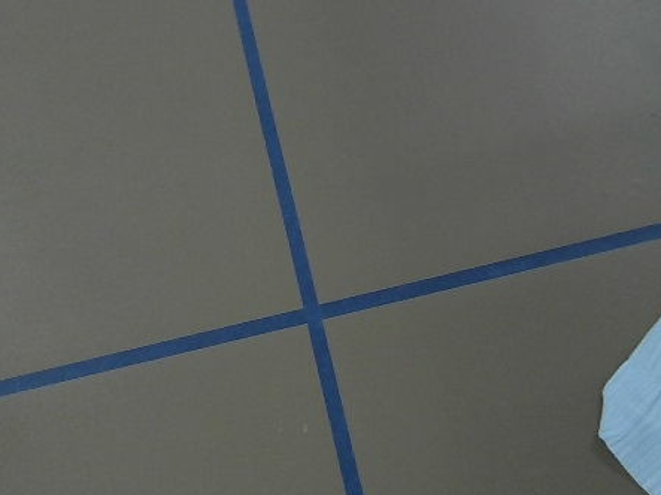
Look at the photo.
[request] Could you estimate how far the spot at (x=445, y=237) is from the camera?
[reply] Close to 439 millimeters.
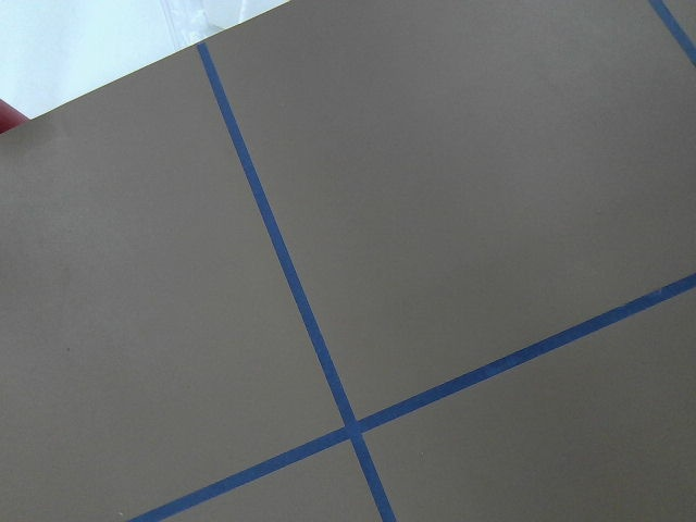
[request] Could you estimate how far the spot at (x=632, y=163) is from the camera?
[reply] Close to 425 millimeters.
